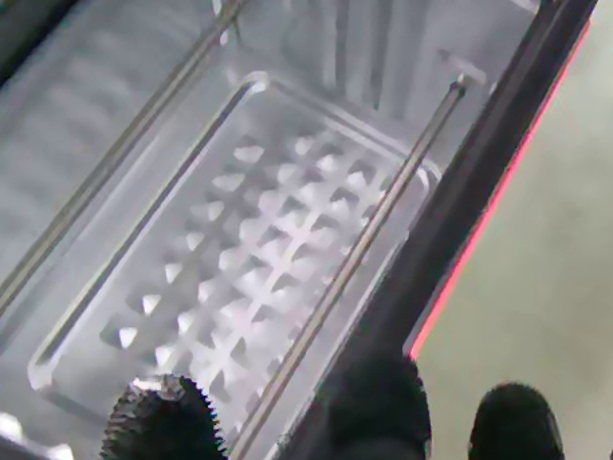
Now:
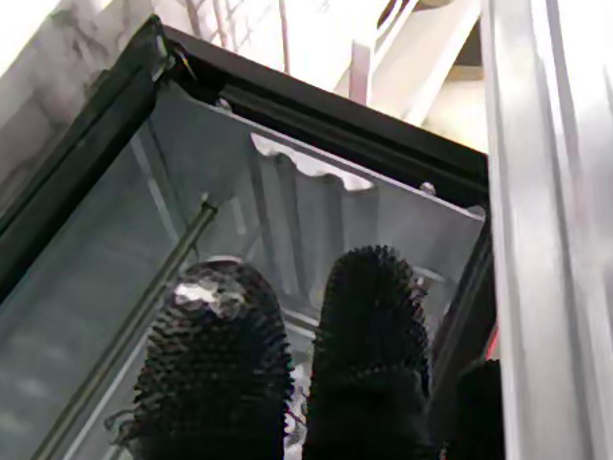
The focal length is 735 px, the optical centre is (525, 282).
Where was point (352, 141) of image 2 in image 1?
out of view
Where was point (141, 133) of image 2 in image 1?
out of view
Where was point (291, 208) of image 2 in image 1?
out of view
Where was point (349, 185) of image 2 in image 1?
out of view
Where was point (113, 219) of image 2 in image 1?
out of view
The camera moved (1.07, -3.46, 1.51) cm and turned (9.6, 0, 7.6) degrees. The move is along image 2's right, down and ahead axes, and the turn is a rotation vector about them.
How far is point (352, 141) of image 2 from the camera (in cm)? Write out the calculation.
Same point in image 1: out of view, so can't triangulate
Depth by eye ≈ 29.9 cm
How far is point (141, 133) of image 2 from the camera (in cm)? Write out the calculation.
Same point in image 1: out of view, so can't triangulate
Depth by eye ≈ 30.7 cm
